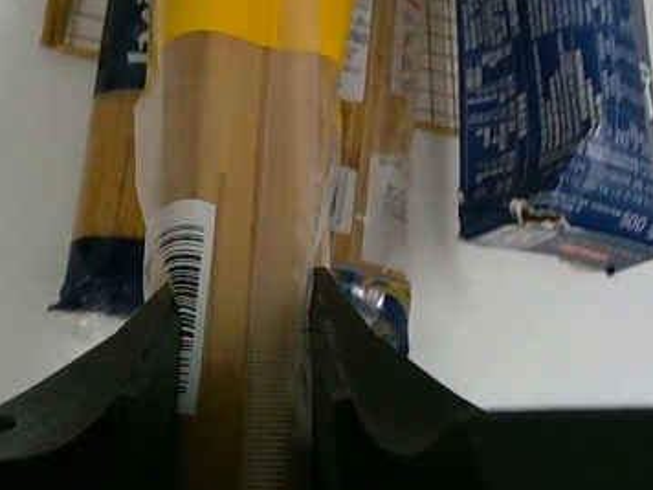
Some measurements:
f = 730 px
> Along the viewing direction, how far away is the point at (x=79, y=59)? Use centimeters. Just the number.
32
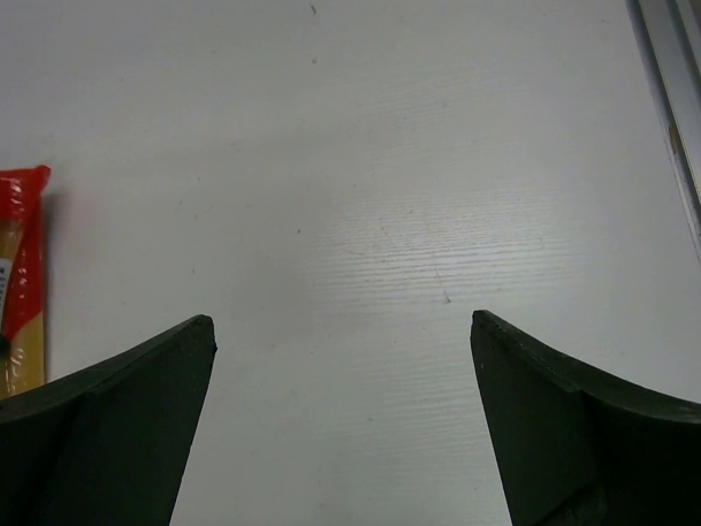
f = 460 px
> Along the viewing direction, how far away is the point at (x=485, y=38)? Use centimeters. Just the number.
38
